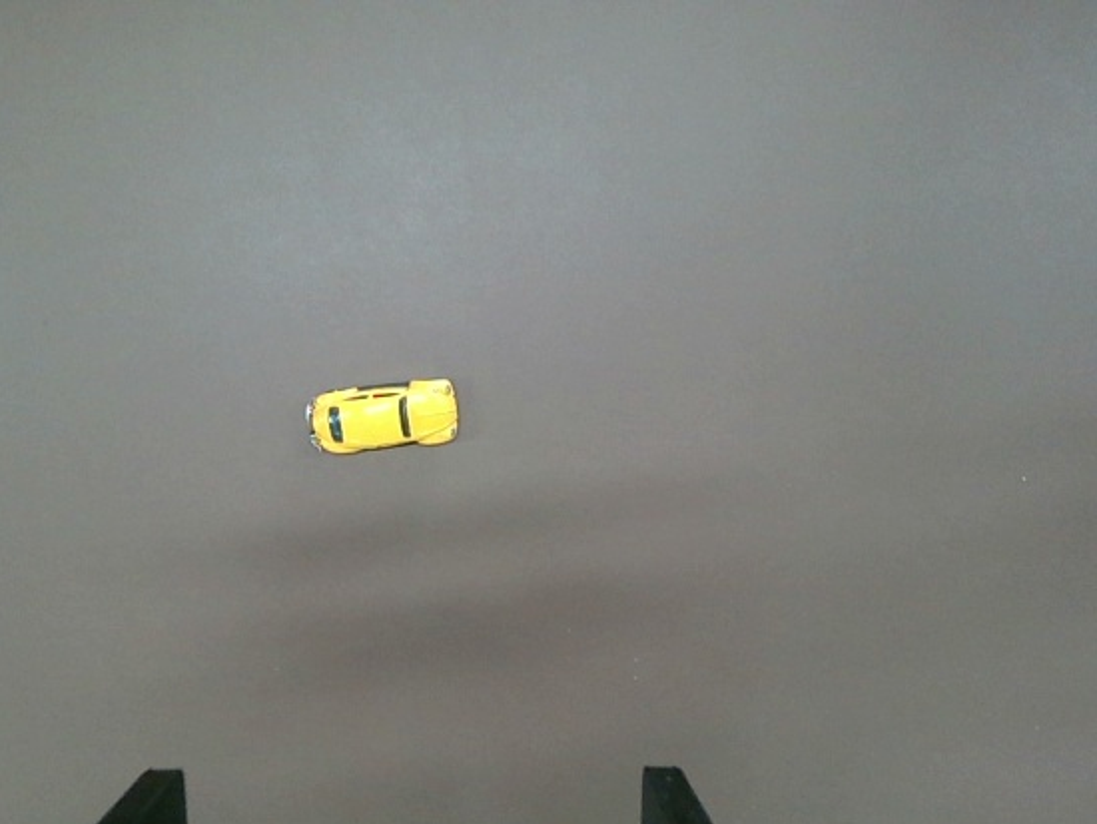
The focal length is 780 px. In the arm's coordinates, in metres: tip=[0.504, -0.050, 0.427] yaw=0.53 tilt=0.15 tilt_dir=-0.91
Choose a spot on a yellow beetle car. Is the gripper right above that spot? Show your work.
Yellow beetle car: pixel (393, 413)
Going straight down, the gripper lands at: (439, 439)
Gap right in the picture ≈ -0.032 m
Gap up in the picture ≈ 0.021 m
Picture right, in the arm's axes = (cos(yaw), sin(yaw)) = (cos(0.53), sin(0.53)) = (0.863, 0.506)
Picture up, in the arm's axes = (-sin(yaw), cos(yaw)) = (-0.506, 0.863)
Move = gap right × picture right + gap up × picture up = -0.032 × (0.863, 0.506) + 0.021 × (-0.506, 0.863) = (-0.038, 0.002) m
Goal = tip + move = (0.504, -0.050) + (-0.038, 0.002) = (0.466, -0.048) m
Distance to move = √((-0.038)² + 0.002²) = 0.038 m
Lined up (within 0.02 m)? 0.038 ≥ 0.02, so no
